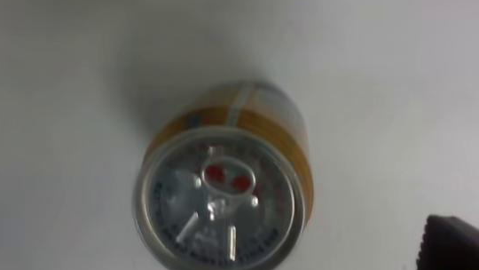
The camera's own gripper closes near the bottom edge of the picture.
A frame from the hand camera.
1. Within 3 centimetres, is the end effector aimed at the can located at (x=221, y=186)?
Yes
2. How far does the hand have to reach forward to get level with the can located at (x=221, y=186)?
6.4 centimetres
